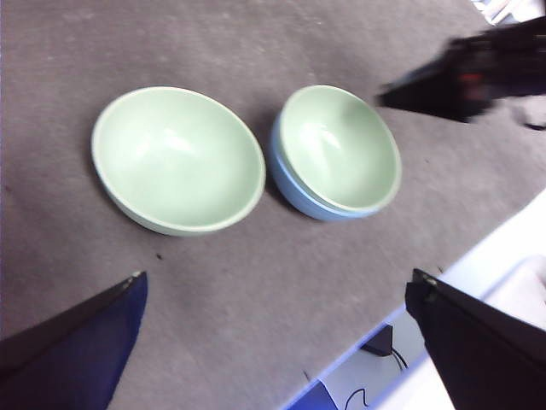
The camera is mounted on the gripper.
The blue bowl at pixel column 291, row 188 or the top green bowl at pixel column 338, row 145 — which is the hand nearer to?
a: the top green bowl
b: the blue bowl
b
